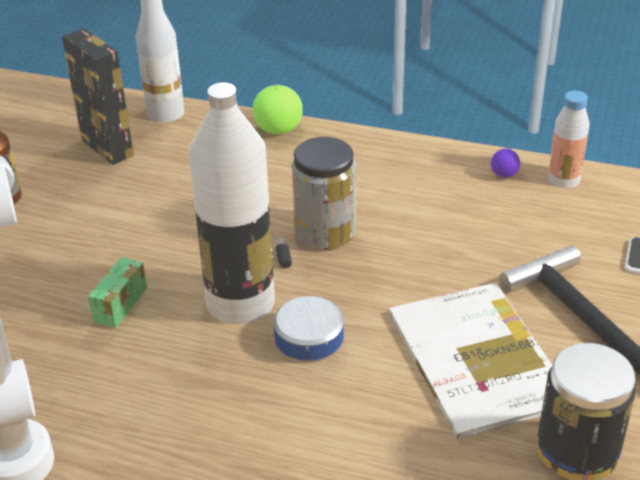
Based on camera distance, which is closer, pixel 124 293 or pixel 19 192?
pixel 124 293

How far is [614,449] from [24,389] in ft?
1.99

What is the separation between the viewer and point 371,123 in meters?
2.98

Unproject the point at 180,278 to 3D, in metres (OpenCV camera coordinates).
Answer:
(-0.183, 0.050, 1.411)

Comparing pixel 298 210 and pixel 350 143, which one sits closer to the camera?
pixel 298 210

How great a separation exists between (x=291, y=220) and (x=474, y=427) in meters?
0.44

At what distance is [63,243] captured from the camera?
57.95 inches

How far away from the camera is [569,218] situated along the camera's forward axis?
149.3 centimetres

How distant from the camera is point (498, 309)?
4.393ft

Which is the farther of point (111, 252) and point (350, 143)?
point (350, 143)

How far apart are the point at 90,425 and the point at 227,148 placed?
0.35m

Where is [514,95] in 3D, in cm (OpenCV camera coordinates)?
(55.7, -41.4, 308.2)

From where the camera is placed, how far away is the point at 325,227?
141.8cm

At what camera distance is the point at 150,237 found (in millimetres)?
1478

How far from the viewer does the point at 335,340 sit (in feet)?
4.21

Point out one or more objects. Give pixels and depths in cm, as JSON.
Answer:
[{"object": "jar", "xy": [324, 193], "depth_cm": 138.3}, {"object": "hammer", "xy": [571, 298], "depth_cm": 133.4}]

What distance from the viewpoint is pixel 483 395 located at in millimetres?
1229

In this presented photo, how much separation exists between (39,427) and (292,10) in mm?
2537
